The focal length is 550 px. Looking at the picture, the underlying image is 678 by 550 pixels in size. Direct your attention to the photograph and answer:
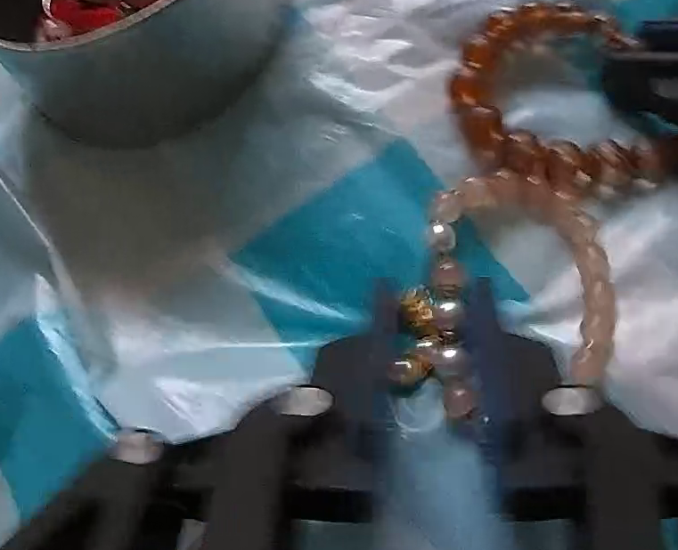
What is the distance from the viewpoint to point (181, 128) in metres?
0.153

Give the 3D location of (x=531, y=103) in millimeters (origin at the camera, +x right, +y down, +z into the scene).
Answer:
(52, -46, 137)

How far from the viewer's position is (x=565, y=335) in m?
0.116

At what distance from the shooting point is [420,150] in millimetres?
138

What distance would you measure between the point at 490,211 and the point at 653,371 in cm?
5.5

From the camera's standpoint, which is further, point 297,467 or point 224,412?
point 224,412

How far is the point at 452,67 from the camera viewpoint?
0.471 ft

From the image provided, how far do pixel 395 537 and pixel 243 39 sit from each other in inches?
5.09

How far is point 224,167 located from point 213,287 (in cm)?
3.5

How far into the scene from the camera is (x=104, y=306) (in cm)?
13.3

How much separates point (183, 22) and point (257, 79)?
0.039m

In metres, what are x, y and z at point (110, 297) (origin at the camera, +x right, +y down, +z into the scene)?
(-0.059, 0.008, 0.134)

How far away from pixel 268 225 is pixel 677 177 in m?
0.107

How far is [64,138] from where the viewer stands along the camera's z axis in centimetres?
15.5

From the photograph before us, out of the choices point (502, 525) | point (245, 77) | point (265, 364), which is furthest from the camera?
point (245, 77)

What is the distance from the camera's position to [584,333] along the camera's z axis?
11.4 cm

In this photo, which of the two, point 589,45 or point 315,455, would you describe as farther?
point 589,45

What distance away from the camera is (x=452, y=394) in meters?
0.114

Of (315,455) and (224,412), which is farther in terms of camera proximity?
(224,412)

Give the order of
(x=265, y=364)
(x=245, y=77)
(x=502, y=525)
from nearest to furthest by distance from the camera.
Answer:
1. (x=502, y=525)
2. (x=265, y=364)
3. (x=245, y=77)

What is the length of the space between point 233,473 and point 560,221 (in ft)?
0.312

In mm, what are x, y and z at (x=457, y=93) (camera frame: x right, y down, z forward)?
(31, -48, 139)

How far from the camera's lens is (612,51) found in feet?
0.422
